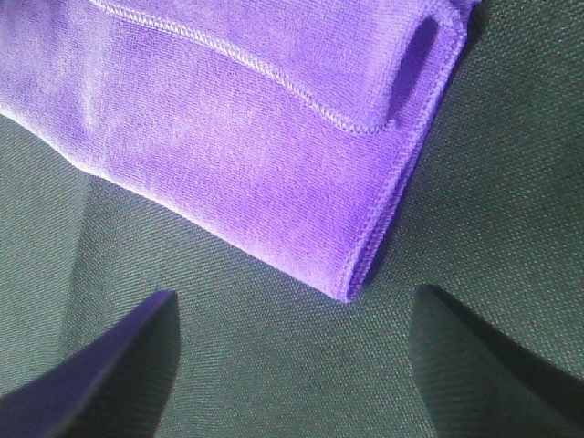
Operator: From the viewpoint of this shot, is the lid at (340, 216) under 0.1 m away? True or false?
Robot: Lid not visible.
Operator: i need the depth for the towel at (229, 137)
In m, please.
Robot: 0.217
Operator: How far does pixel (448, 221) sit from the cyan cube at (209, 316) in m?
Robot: Not in this picture.
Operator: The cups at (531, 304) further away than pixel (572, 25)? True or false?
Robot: No cups visible.
